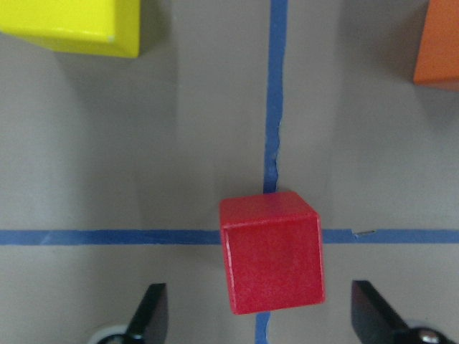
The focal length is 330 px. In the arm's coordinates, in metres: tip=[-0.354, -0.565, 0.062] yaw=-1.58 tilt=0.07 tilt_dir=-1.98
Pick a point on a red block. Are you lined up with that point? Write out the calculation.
Red block: at (270, 231)
Where the gripper would land: (255, 287)
Error right in the image: about 0.007 m
Error up in the image: about 0.029 m
Image right, in the arm's axes = (cos(yaw), sin(yaw)) = (cos(-1.58), sin(-1.58)) = (-0.009, -1.000)
Image up, in the arm's axes = (-sin(yaw), cos(yaw)) = (1.000, -0.009)
Move = error right * image right + error up * image up = 0.007 * (-0.009, -1.000) + 0.029 * (1.000, -0.009) = (0.029, -0.007) m
New position = tip + move = (-0.354, -0.565) + (0.029, -0.007) = (-0.325, -0.572) m
Distance to move = sqrt(0.029^2 + (-0.007)^2) = 0.030 m
Lined up (within 0.02 m)? 0.030 >= 0.02, so no
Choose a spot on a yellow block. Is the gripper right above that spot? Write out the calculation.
Yellow block: at (82, 26)
Where the gripper would land: (255, 287)
Error right in the image: about -0.073 m
Error up in the image: about 0.122 m
Image right, in the arm's axes = (cos(yaw), sin(yaw)) = (cos(-1.58), sin(-1.58)) = (-0.009, -1.000)
Image up, in the arm's axes = (-sin(yaw), cos(yaw)) = (1.000, -0.009)
Move = error right * image right + error up * image up = -0.073 * (-0.009, -1.000) + 0.122 * (1.000, -0.009) = (0.123, 0.072) m
New position = tip + move = (-0.354, -0.565) + (0.123, 0.072) = (-0.231, -0.493) m
Distance to move = sqrt(0.123^2 + 0.072^2) = 0.143 m
Lined up (within 0.02 m)? 0.143 >= 0.02, so no
